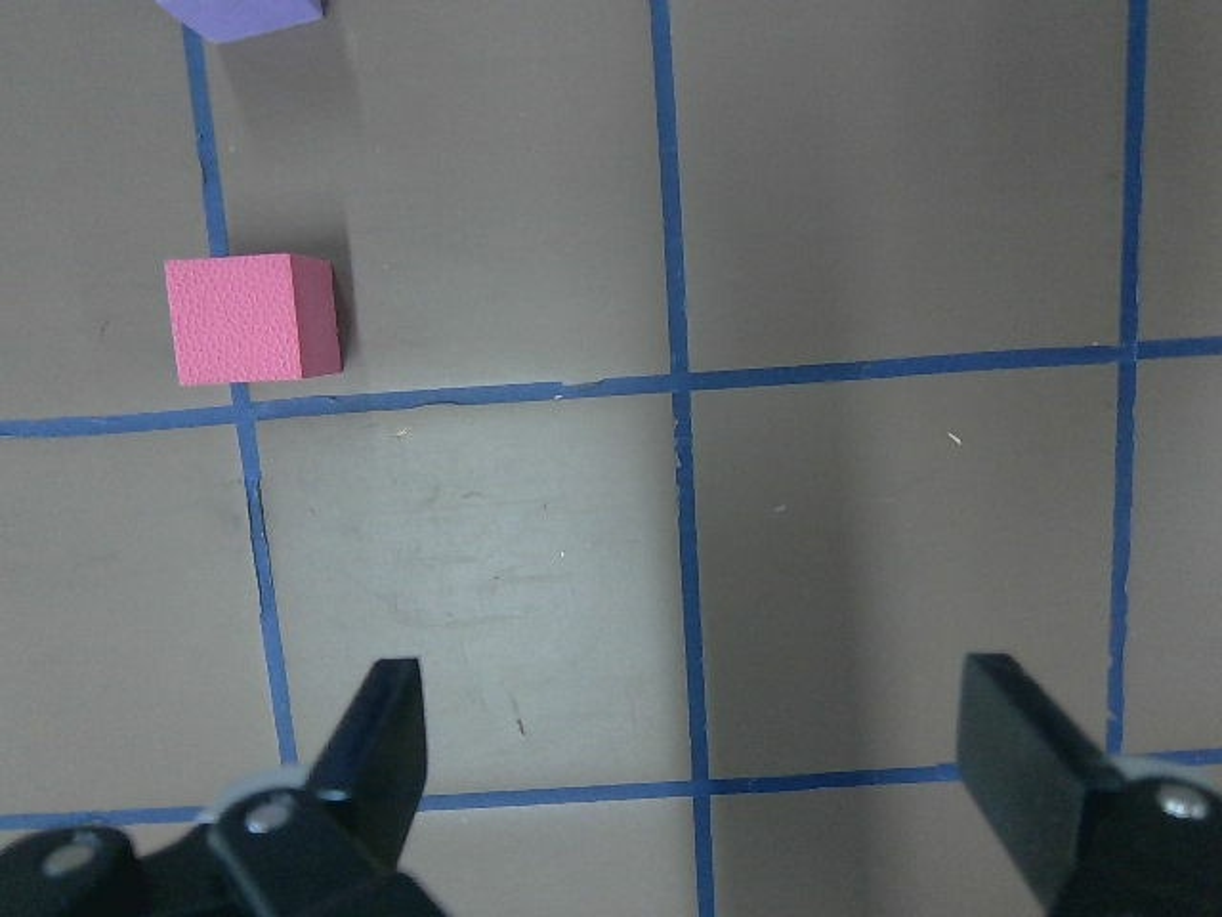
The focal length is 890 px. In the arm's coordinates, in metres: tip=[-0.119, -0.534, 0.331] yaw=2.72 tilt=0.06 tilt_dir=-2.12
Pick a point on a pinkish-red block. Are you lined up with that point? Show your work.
Pinkish-red block: at (249, 319)
Where the gripper would land: (657, 437)
Error right in the image ~ -0.193 m
Error up in the image ~ 0.066 m
Image right, in the arm's axes = (cos(yaw), sin(yaw)) = (cos(2.72), sin(2.72)) = (-0.912, 0.409)
Image up, in the arm's axes = (-sin(yaw), cos(yaw)) = (-0.409, -0.912)
Move = error right * image right + error up * image up = -0.193 * (-0.912, 0.409) + 0.066 * (-0.409, -0.912) = (0.149, -0.139) m
New position = tip + move = (-0.119, -0.534) + (0.149, -0.139) = (0.030, -0.673) m
Distance to move = sqrt(0.149**2 + (-0.139)**2) = 0.204 m
Lined up (within 0.02 m)? 0.204 >= 0.02, so no
